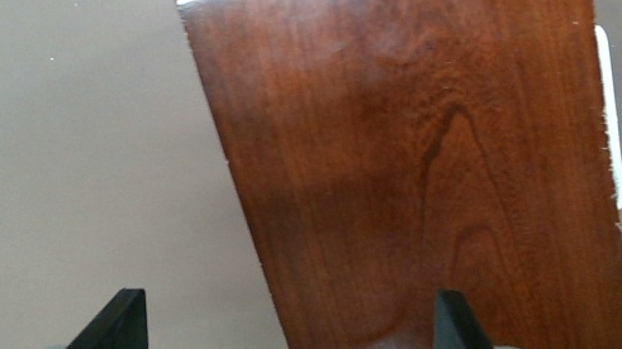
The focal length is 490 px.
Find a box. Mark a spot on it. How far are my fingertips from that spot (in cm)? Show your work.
Where the fingertips would meet: at (292, 308), depth ≈ 16.4 cm
Box: at (422, 156), depth ≈ 33.3 cm
Ahead = object depth - fingertip depth = 33.3 - 16.4 = 16.9 cm
Right of the fingertips ≈ 7.7 cm
Down from the fingertips ≈ -4.0 cm
Straight-line distance = sqrt(ahead^2 + right^2 + down^2) = sqrt(16.9^2 + 7.7^2 + (-4.0)^2) = 19.0 cm
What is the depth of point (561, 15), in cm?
31.2
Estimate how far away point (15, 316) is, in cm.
58.7
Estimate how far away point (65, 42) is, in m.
0.514
